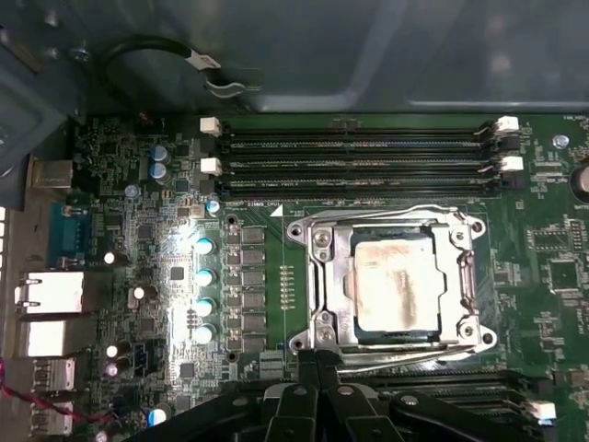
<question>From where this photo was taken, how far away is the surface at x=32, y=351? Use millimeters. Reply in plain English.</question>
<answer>From the lens, the surface at x=32, y=351 is about 145 millimeters away.</answer>
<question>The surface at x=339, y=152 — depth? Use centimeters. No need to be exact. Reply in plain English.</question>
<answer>The distance from the camera to the surface at x=339, y=152 is 19 centimeters.</answer>
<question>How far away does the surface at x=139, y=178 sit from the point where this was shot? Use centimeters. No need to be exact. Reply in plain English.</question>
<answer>The z-distance from the camera to the surface at x=139, y=178 is 19 centimeters.</answer>
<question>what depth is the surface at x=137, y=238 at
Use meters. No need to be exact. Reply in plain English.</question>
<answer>The camera is separated from the surface at x=137, y=238 by 0.18 meters.</answer>
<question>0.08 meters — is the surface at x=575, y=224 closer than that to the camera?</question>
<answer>no</answer>
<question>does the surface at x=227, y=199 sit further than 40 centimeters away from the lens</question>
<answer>no</answer>
